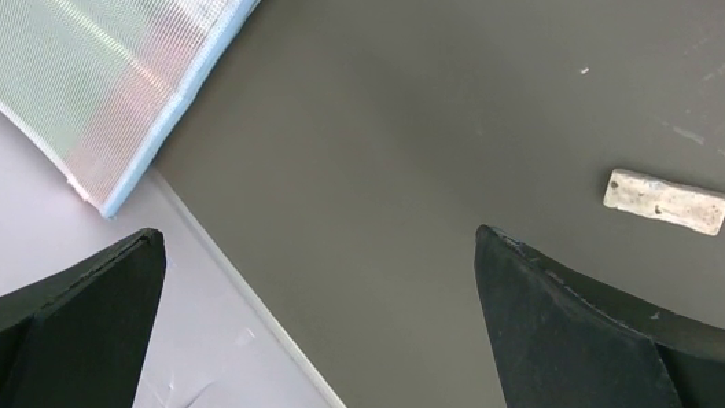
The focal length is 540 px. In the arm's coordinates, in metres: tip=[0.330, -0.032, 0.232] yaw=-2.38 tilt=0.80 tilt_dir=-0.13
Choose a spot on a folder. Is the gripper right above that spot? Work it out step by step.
Folder: at (100, 6)
Where the gripper would land: (513, 120)
Error right in the image ≈ -0.295 m
Error up in the image ≈ 0.071 m
Image right, in the arm's axes = (cos(yaw), sin(yaw)) = (cos(-2.38), sin(-2.38)) = (-0.724, -0.690)
Image up, in the arm's axes = (-sin(yaw), cos(yaw)) = (0.690, -0.724)
Move = error right * image right + error up * image up = -0.295 * (-0.724, -0.690) + 0.071 * (0.690, -0.724) = (0.263, 0.152) m
New position = tip + move = (0.330, -0.032) + (0.263, 0.152) = (0.593, 0.120) m
Distance to move = sqrt(0.263^2 + 0.152^2) = 0.304 m
Lined up (within 0.02 m)? 0.304 >= 0.02, so no
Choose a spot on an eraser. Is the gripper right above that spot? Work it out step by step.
Eraser: at (668, 201)
Where the gripper would land: (513, 120)
Error right in the image ≈ 0.084 m
Error up in the image ≈ -0.033 m
Image right, in the arm's axes = (cos(yaw), sin(yaw)) = (cos(-2.38), sin(-2.38)) = (-0.724, -0.690)
Image up, in the arm's axes = (-sin(yaw), cos(yaw)) = (0.690, -0.724)
Move = error right * image right + error up * image up = 0.084 * (-0.724, -0.690) + (-0.033) * (0.690, -0.724) = (-0.084, -0.034) m
New position = tip + move = (0.330, -0.032) + (-0.084, -0.034) = (0.246, -0.066) m
Distance to move = sqrt((-0.084)^2 + (-0.034)^2) = 0.091 m
Lined up (within 0.02 m)? 0.091 >= 0.02, so no
